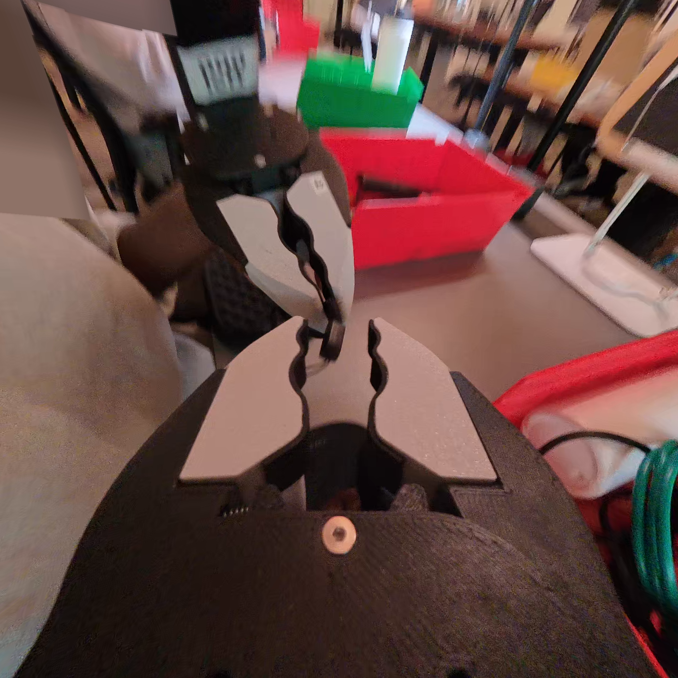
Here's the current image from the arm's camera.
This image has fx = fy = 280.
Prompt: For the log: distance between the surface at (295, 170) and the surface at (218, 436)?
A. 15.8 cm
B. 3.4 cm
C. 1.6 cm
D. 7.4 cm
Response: A

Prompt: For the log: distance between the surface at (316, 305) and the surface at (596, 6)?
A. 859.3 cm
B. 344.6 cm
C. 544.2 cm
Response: B

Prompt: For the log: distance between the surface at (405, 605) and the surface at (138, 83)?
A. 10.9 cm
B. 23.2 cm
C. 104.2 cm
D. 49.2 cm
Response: C

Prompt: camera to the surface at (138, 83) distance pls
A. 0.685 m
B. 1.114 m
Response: A

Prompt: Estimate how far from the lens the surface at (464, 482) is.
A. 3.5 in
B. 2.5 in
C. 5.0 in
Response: B

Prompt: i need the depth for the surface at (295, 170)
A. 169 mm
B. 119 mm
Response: A

